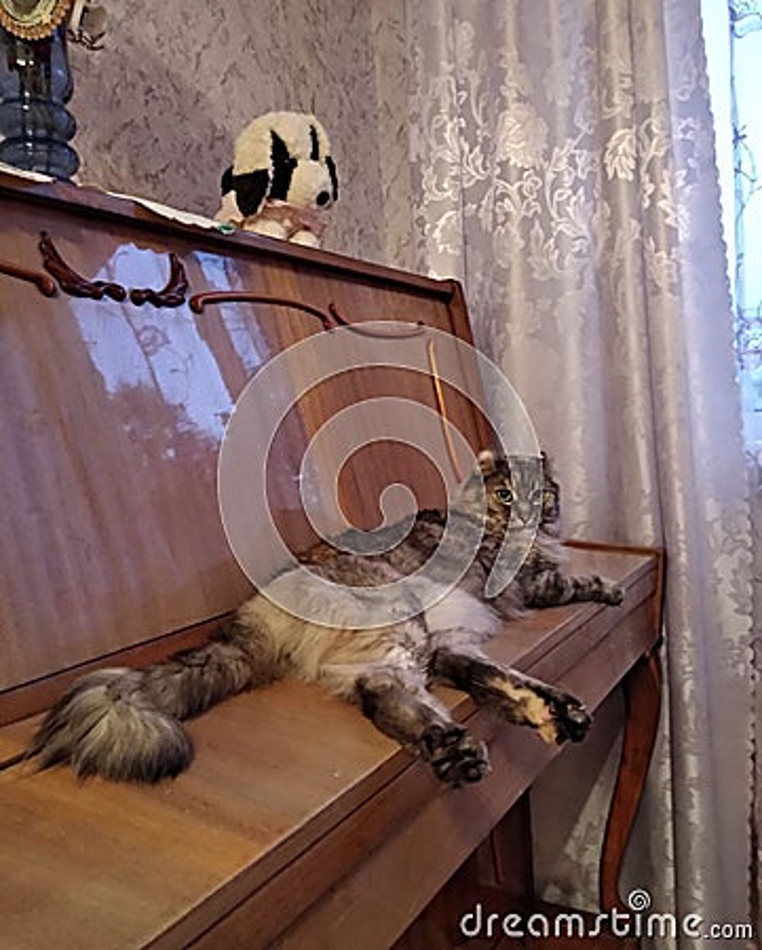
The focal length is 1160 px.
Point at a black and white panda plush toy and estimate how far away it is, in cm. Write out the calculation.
Position in the image: (281, 178)
Edge pixels: (273, 235), (290, 112)
Size in pixels = √((290 - 273)² + (235 - 112)²) = 124 px
Actual size ≈ 20.0 cm
Depth = focal length × actual size / size in pixels = 1160 × 20.0 / 124 = 187.1 cm
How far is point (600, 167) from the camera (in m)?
2.08
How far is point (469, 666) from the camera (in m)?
1.36
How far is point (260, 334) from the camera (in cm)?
165.9
